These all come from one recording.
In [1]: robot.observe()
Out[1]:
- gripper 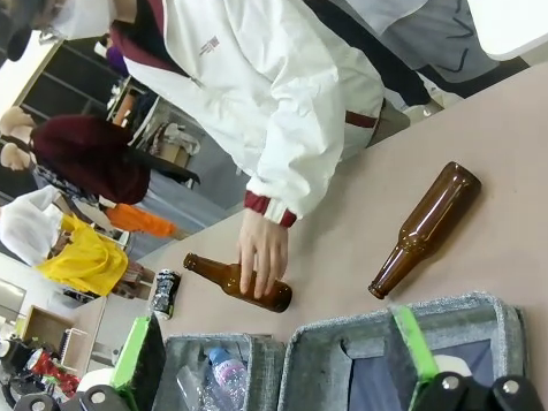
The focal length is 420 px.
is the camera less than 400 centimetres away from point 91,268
yes
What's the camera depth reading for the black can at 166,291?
Maybe 107 centimetres.
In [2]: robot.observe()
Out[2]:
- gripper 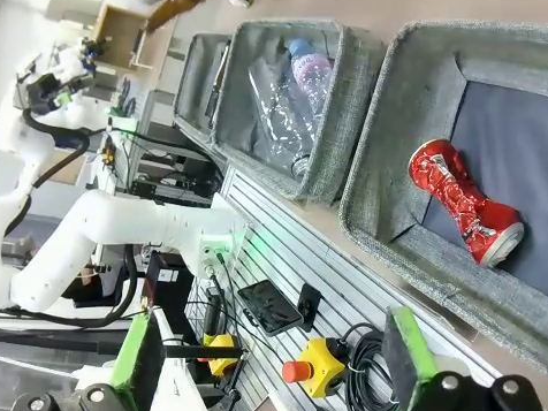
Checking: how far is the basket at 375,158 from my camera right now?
I'd say 41 centimetres.
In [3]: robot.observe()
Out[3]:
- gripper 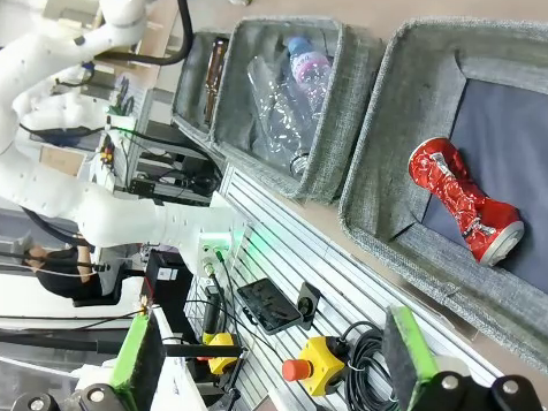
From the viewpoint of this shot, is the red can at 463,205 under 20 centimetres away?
no
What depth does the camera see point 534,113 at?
It's 32 centimetres away.
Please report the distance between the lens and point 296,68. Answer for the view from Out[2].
Looks like 57 centimetres.
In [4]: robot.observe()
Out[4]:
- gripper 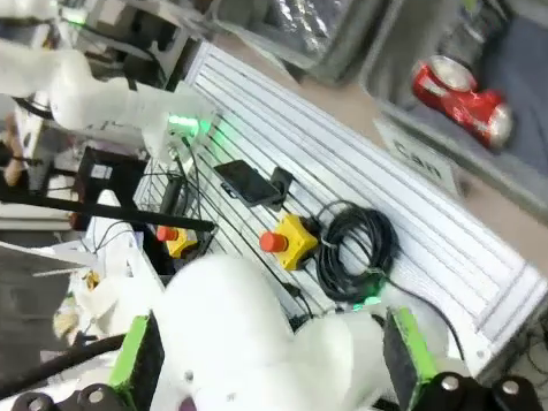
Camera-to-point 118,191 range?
It's about 226 centimetres away.
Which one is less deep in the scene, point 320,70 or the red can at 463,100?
The red can at 463,100, by the look of it.
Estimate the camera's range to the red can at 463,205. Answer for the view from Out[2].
33 centimetres from the camera.
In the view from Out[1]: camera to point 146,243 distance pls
Its depth is about 395 centimetres.
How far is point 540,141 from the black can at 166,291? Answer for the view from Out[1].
approx 94 centimetres
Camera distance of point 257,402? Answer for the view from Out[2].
Roughly 80 centimetres.
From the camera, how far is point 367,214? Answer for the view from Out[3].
Depth: 42 centimetres.
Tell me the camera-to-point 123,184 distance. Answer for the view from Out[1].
It's roughly 204 centimetres from the lens.
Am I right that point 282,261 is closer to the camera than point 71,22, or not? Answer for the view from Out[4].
yes
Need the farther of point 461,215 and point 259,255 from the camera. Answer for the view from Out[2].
Point 259,255.
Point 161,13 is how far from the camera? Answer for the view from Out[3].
I'd say 215 centimetres.
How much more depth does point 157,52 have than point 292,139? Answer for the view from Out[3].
Point 157,52 is farther by 148 centimetres.
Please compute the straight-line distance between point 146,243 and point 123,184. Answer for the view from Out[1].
Roughly 203 centimetres in a straight line.
